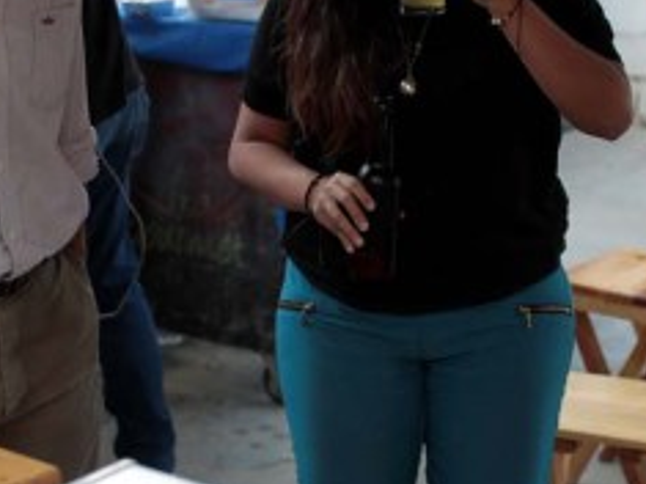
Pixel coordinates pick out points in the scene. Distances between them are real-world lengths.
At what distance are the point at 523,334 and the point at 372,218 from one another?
297mm

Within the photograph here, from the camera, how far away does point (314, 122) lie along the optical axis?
2400 millimetres

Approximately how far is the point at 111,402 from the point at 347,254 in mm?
1767

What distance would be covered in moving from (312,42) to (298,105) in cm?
10

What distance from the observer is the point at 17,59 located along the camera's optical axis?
6.90 ft

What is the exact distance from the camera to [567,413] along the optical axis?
3.41m

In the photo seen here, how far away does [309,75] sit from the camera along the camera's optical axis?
2391mm

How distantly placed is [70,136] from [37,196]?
0.17 m

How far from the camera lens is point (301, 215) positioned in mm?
2455

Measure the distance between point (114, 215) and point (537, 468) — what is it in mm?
1657

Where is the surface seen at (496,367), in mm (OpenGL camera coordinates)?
(256, -184, -2368)

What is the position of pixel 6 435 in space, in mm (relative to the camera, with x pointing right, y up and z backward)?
(-439, -268, -2244)

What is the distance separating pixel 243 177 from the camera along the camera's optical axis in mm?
2528

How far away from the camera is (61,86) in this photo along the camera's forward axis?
2.21 metres

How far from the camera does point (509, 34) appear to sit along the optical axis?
2259 millimetres

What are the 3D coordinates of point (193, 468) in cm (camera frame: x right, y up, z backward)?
(-35, -61, -433)

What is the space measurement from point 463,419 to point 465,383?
59 mm

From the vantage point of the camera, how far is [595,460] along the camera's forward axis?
14.5ft
